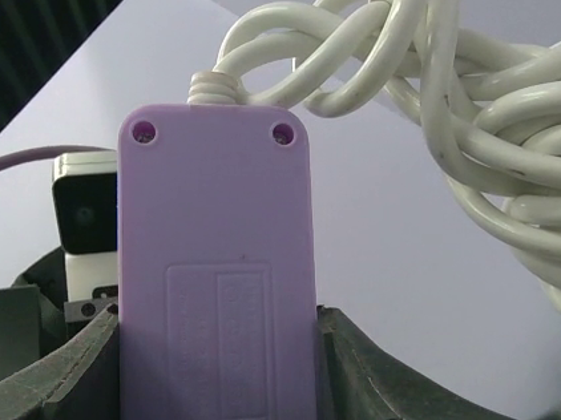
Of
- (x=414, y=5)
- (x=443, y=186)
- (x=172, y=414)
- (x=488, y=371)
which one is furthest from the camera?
(x=443, y=186)

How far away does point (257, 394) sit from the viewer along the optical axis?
125mm

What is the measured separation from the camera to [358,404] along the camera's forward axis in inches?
3.65

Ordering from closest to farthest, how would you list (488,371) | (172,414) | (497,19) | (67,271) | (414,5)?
1. (172,414)
2. (414,5)
3. (67,271)
4. (497,19)
5. (488,371)

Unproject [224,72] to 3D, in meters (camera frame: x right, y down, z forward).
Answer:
(-0.017, -0.040, 0.156)

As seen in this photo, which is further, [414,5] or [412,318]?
[412,318]

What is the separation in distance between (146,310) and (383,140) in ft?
2.580

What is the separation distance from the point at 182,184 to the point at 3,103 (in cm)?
415.1

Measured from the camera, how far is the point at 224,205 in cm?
13.3

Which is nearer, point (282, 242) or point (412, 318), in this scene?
point (282, 242)

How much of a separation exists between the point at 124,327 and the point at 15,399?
0.044 metres

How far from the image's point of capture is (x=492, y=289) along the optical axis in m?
0.797

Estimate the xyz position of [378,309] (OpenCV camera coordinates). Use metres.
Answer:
(0.145, 0.148, 0.773)

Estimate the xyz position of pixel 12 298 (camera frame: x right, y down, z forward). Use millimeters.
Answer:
(-105, 35, 197)

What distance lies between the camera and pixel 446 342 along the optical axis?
76.2 centimetres

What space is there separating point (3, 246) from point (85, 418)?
2.511 ft

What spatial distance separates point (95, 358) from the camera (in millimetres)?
103

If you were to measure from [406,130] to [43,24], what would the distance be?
3550mm

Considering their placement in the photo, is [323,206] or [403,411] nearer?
[403,411]

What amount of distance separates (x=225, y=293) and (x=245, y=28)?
0.275 ft

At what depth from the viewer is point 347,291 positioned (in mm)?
779

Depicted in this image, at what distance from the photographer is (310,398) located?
127 mm

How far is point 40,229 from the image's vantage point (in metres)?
0.772
